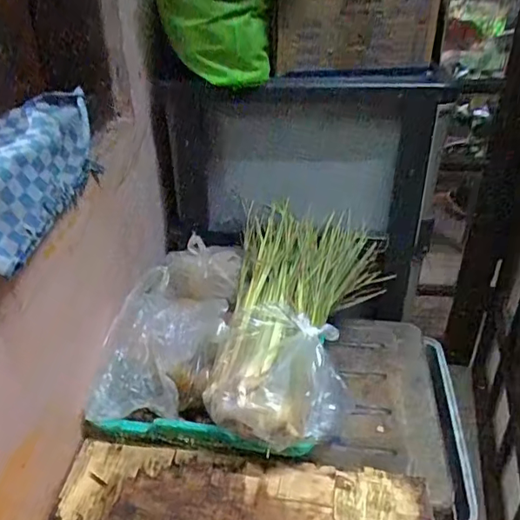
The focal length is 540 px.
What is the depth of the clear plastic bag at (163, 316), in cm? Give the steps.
Endpoints: (198, 235), (140, 414)
Physical size ≈ 27.8 cm
Apparent size = sqrt((198 - 140)^2 + (414 - 235)^2) = 188 px
Depth = focal length * physical size / apparent size = 540 * 27.8 / 188 = 79.9 cm
